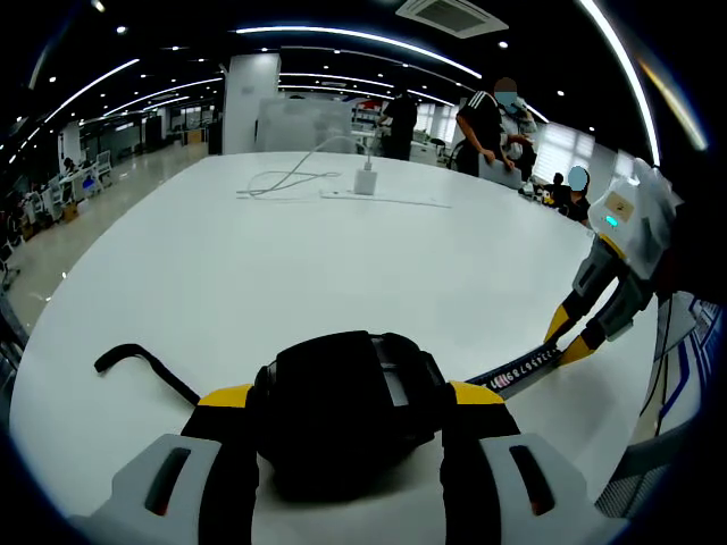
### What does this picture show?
A gripper holds a black object with straps over a white table, with another gripper on the right holding one strap, a white charger and cable on the table, and people in an open office behind.

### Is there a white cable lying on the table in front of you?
Yes, there is a white cable on the table.

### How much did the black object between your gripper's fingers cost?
I can't tell from a photo.

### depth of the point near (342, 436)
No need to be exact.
Its depth is about 6 cm.

